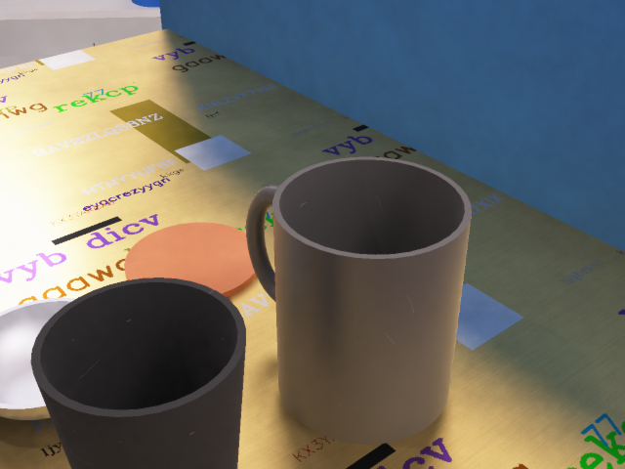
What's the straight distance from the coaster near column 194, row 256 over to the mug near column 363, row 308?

7.7 in

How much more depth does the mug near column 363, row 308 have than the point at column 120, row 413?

3.6 in

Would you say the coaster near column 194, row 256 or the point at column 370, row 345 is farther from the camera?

the coaster near column 194, row 256

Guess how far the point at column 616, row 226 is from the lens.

20.3 in

